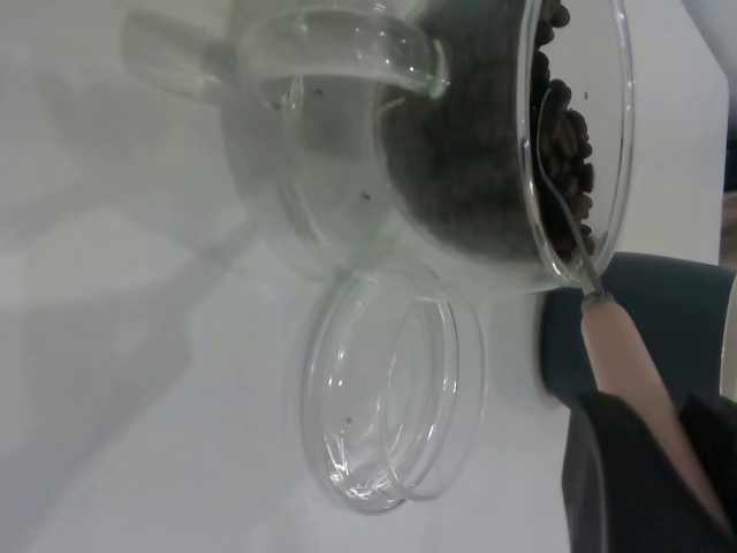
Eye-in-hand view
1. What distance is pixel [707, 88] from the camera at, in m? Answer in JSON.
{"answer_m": 0.691}
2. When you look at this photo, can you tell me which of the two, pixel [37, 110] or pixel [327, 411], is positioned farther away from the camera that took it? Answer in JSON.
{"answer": "pixel [327, 411]"}
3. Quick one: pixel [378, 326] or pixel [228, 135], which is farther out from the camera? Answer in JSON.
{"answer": "pixel [378, 326]"}
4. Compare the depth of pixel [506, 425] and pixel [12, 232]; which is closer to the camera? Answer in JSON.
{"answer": "pixel [12, 232]"}
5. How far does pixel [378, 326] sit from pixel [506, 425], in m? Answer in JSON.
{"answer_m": 0.135}
